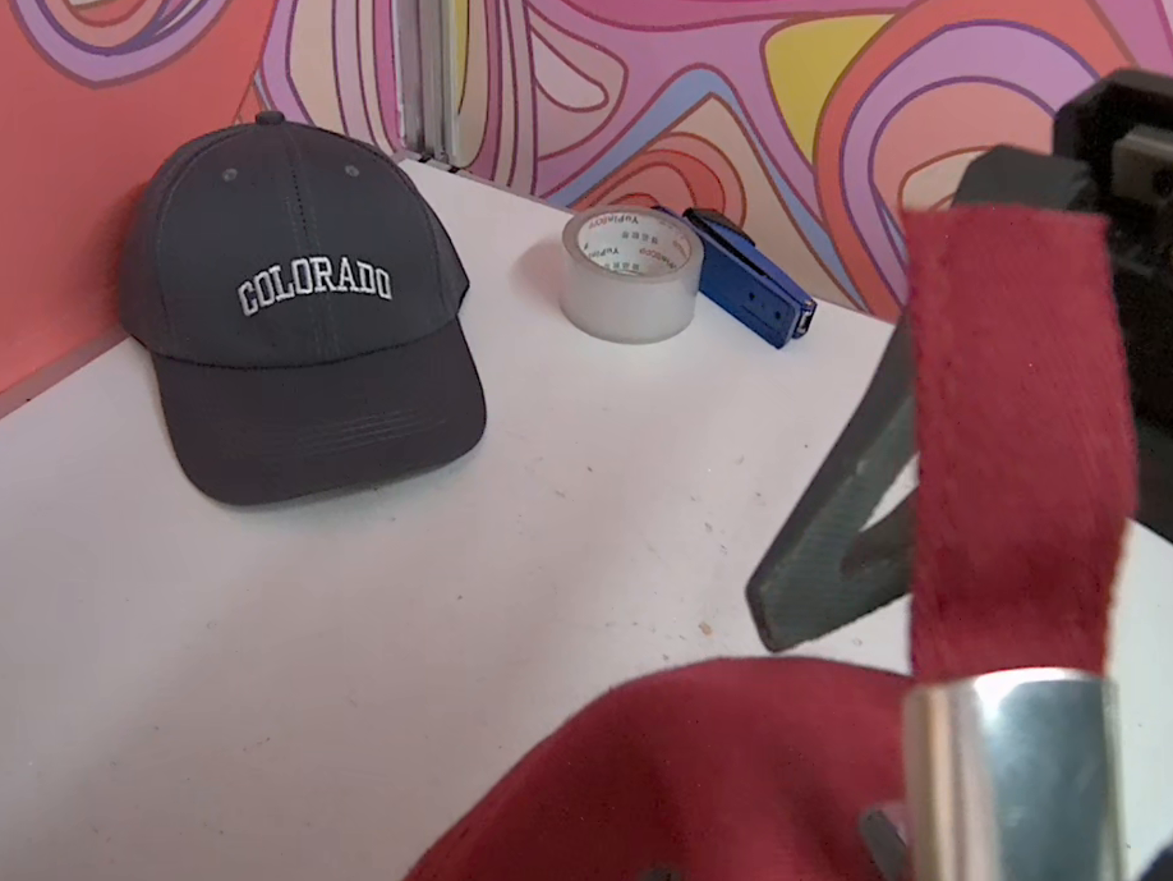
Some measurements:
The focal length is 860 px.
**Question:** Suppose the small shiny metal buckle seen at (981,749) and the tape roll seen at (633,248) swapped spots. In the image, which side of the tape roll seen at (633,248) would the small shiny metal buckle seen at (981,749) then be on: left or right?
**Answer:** Left

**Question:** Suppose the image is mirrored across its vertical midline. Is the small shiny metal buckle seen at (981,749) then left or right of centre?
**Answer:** Left

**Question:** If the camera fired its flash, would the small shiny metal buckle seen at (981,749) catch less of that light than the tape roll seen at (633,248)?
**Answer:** No

